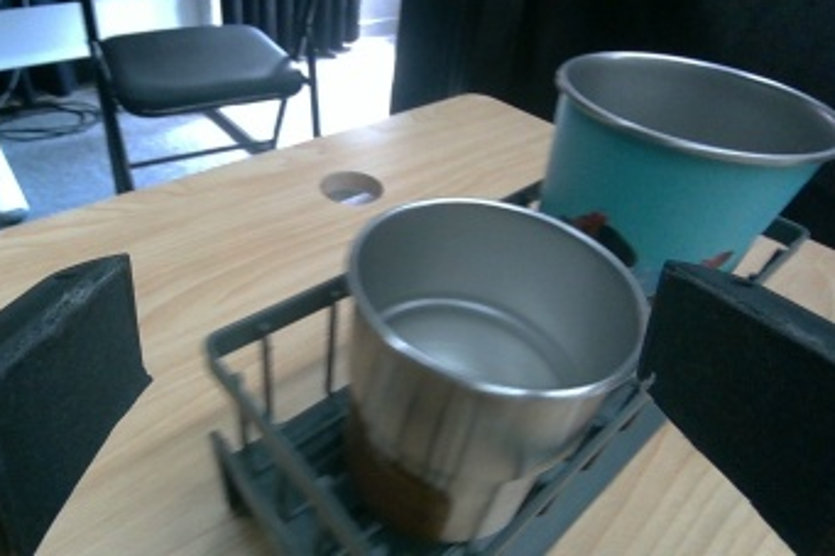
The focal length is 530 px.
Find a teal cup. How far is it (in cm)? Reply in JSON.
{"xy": [645, 182], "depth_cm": 15.7}
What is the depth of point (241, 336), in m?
0.160
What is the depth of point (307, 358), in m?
0.283
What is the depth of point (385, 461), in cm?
14.8
